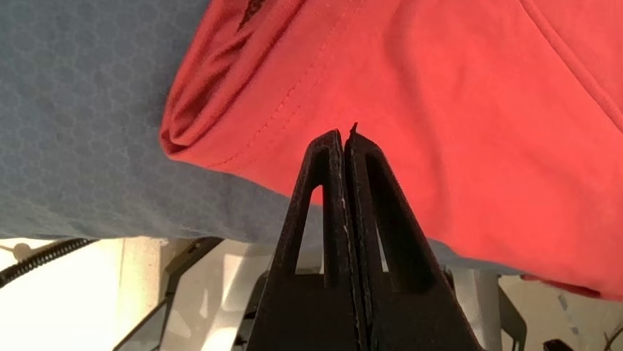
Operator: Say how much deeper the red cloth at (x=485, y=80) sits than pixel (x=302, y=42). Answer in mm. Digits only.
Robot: 38
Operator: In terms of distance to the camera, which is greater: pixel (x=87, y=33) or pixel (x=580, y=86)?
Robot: pixel (x=580, y=86)
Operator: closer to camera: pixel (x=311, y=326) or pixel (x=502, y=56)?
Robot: pixel (x=311, y=326)
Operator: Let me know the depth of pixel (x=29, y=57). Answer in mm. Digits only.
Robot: 161
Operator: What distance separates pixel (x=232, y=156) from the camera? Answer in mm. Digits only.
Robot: 184
